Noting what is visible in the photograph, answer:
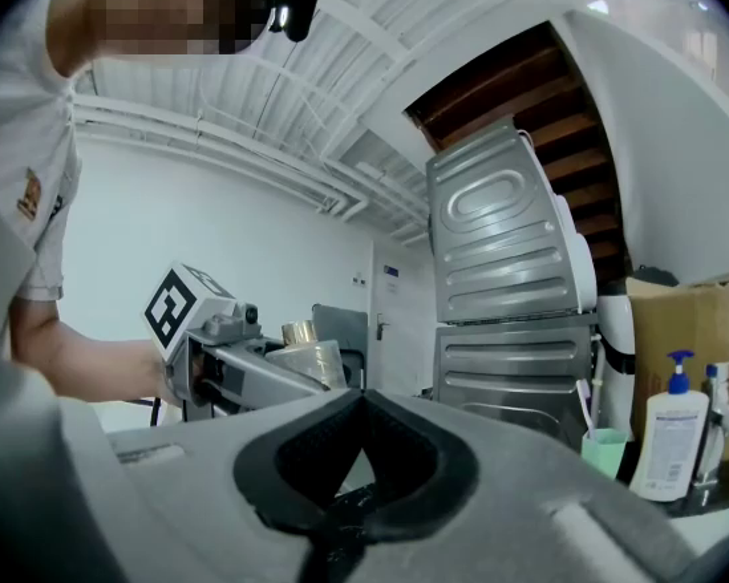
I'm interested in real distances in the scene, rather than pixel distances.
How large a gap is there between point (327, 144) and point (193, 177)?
1330mm

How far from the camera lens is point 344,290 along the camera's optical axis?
7.466 ft

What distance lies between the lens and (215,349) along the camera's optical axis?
12.4 cm

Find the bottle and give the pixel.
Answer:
(307,357)

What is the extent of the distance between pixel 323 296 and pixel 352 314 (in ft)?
1.180

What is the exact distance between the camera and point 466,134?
1217mm

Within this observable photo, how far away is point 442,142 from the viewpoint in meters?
1.386

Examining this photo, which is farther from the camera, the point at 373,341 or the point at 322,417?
the point at 373,341

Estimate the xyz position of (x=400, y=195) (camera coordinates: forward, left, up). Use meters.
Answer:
(2.103, -0.405, 1.078)

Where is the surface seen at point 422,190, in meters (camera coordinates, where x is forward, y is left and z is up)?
(2.284, -0.731, 1.261)

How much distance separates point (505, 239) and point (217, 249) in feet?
6.575

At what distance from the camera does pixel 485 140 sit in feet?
2.201

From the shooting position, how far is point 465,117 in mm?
1160

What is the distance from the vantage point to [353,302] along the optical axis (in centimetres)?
232.6

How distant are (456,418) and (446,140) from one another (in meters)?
1.948

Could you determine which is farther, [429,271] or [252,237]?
[429,271]

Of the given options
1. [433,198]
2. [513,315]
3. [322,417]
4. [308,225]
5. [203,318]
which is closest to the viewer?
[322,417]

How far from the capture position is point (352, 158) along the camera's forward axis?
180.0cm
